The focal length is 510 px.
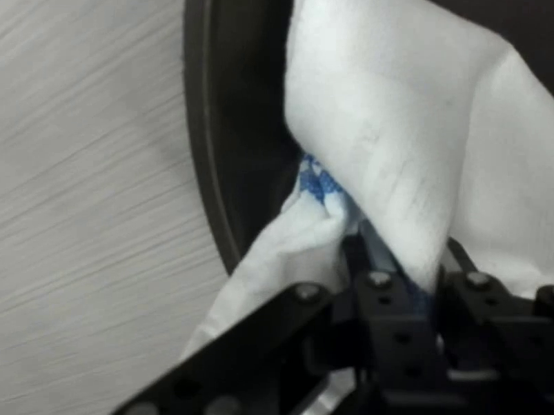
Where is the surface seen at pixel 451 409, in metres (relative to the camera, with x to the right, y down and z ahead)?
(0.027, 0.031, 0.077)

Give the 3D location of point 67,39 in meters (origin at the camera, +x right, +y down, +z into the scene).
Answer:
(-0.079, -0.064, 0.197)

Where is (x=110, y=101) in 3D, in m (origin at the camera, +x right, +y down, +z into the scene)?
(-0.066, -0.042, 0.204)

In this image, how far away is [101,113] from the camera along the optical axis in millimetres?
208

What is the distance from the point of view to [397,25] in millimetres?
142

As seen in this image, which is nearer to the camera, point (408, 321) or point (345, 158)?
point (408, 321)

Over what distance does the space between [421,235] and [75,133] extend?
0.152m

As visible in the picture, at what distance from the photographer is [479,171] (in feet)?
0.526

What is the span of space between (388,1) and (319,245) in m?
0.075

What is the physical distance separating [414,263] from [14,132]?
18.0 cm

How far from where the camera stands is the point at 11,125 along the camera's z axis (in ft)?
0.730

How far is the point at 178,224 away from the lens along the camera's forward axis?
0.737 feet

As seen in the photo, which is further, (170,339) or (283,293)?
(170,339)

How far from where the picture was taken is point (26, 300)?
275 mm

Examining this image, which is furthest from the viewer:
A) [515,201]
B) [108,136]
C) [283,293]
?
[108,136]

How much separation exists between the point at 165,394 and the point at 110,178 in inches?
5.91

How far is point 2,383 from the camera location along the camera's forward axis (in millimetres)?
321

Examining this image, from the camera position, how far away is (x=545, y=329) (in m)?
0.101

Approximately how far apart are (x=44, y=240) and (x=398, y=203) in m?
0.185

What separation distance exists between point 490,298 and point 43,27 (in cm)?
18.3

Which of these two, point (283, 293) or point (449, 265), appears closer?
point (283, 293)

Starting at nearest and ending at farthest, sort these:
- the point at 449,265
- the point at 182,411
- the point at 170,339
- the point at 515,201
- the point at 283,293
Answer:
the point at 182,411 < the point at 283,293 < the point at 449,265 < the point at 515,201 < the point at 170,339

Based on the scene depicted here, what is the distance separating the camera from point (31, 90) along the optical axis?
212 millimetres
